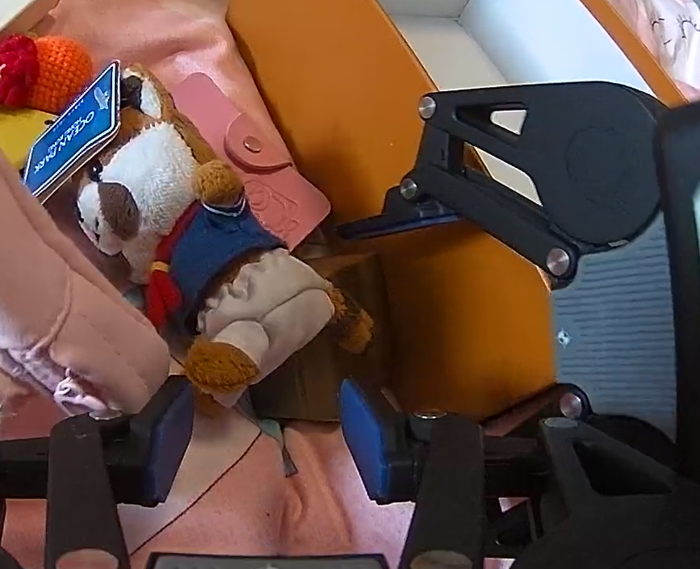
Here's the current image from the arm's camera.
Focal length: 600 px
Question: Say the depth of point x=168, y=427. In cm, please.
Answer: approx. 11.3 cm

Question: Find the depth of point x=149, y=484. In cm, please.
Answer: approx. 9.8 cm

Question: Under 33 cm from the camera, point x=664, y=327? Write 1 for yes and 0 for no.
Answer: 1

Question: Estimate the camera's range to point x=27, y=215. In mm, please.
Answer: approx. 113 mm

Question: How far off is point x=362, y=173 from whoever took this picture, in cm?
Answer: approx. 27.9 cm

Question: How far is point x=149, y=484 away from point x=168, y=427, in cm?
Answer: approx. 1.7 cm

